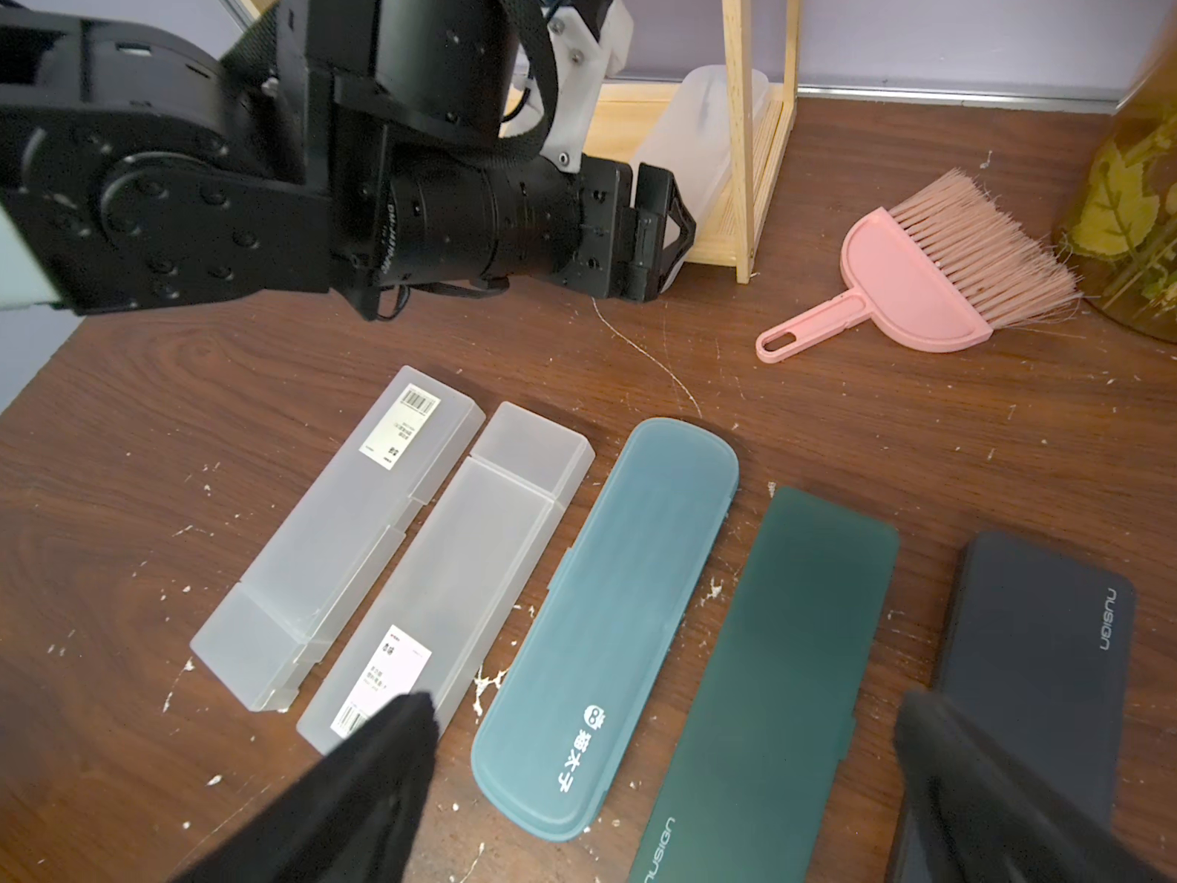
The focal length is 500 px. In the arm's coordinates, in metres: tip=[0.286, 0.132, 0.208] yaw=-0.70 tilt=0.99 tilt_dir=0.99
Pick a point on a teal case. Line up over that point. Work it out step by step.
Teal case: pixel (556, 729)
Going straight down, the gripper lands at: (716, 737)
Error right in the picture ≈ -0.083 m
Error up in the picture ≈ 0.003 m
Picture right, in the arm's axes = (cos(yaw), sin(yaw)) = (cos(-0.70), sin(-0.70)) = (0.765, -0.644)
Picture up, in the arm's axes = (-sin(yaw), cos(yaw)) = (0.644, 0.765)
Move = error right × picture right + error up × picture up = -0.083 × (0.765, -0.644) + 0.003 × (0.644, 0.765) = (-0.062, 0.056) m
New position = tip + move = (0.286, 0.132) + (-0.062, 0.056) = (0.224, 0.188) m
Distance to move = √((-0.062)² + 0.056²) = 0.084 m
Lined up before the move (within 0.02 m)? 0.084 ≥ 0.02, so no
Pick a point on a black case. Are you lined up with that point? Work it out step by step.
Black case: pixel (1031, 670)
Going straight down, the gripper lands at: (716, 737)
Error right in the picture ≈ 0.147 m
Error up in the picture ≈ 0.026 m
Picture right, in the arm's axes = (cos(yaw), sin(yaw)) = (cos(-0.70), sin(-0.70)) = (0.765, -0.644)
Picture up, in the arm's axes = (-sin(yaw), cos(yaw)) = (0.644, 0.765)
Move = error right × picture right + error up × picture up = 0.147 × (0.765, -0.644) + 0.026 × (0.644, 0.765) = (0.129, -0.075) m
New position = tip + move = (0.286, 0.132) + (0.129, -0.075) = (0.415, 0.057) m
Distance to move = √(0.129² + (-0.075)²) = 0.149 m
Lined up (within 0.02 m)? 0.149 ≥ 0.02, so no
